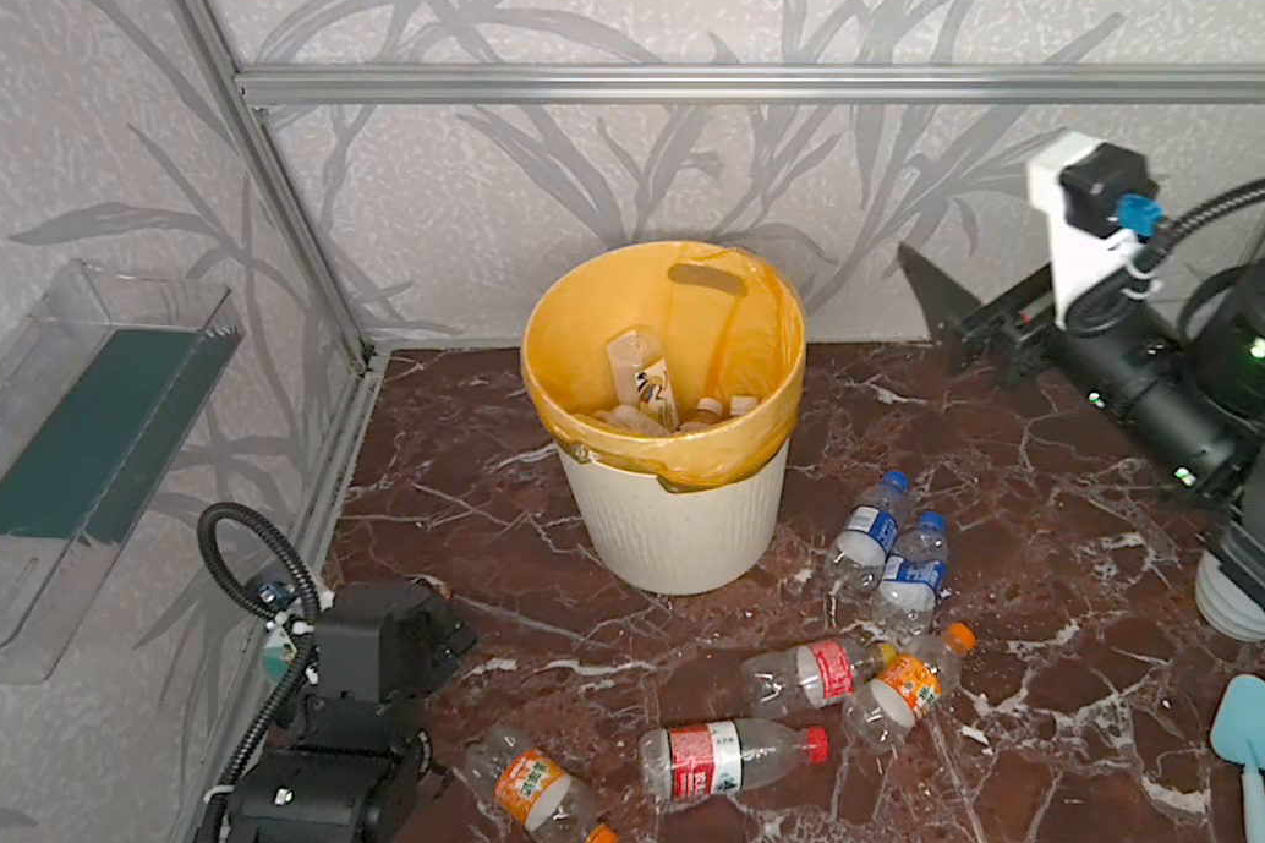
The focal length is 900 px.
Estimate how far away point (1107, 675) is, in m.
0.93
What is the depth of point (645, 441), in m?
0.75
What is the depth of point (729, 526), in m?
0.90
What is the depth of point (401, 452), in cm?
111.6
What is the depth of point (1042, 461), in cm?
111.4
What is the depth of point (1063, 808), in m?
0.85
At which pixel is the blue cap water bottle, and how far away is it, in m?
(870, 535), 0.974 m
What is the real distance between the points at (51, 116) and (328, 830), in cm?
64.6
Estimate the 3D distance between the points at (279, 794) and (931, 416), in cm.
85.9
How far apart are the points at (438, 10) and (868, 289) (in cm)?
60.9
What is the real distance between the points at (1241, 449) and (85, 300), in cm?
88.7
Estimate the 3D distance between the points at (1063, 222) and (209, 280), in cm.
90.1
